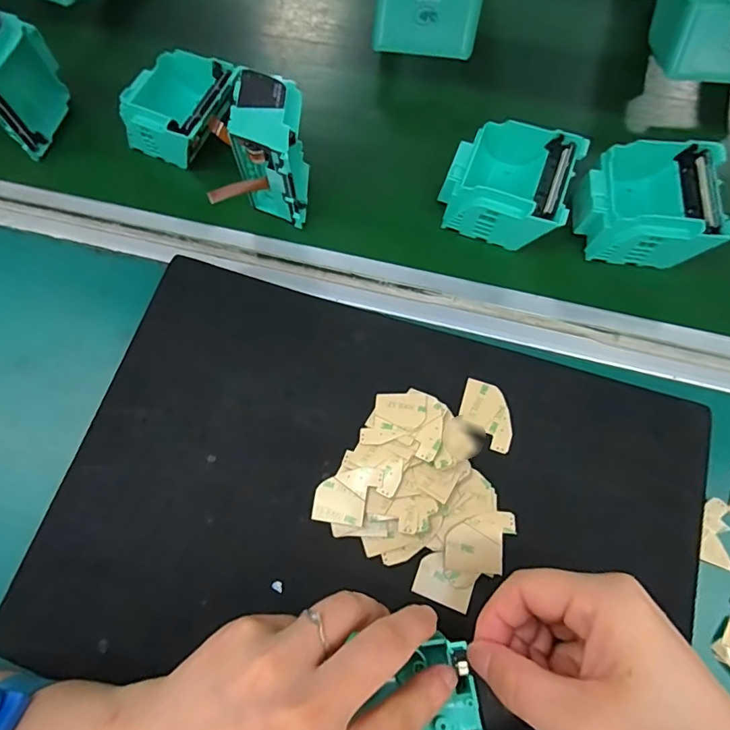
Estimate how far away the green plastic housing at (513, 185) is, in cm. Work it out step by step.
Opposite edges: (445, 177), (569, 214)
Physical size ≈ 8.9 cm
Apparent size = √((569 - 445)² + (214 - 177)²) = 129 px
Focal length ≈ 470 px
Distance from the camera = focal length · physical size / apparent size = 470 · 8.9 / 129 = 32.4 cm
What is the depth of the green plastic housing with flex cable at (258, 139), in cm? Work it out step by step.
Opposite edges: (265, 73), (257, 210)
Physical size ≈ 9.3 cm
Apparent size = √((265 - 257)² + (210 - 73)²) = 137 px
Distance from the camera = focal length · physical size / apparent size = 470 · 9.3 / 137 = 31.9 cm
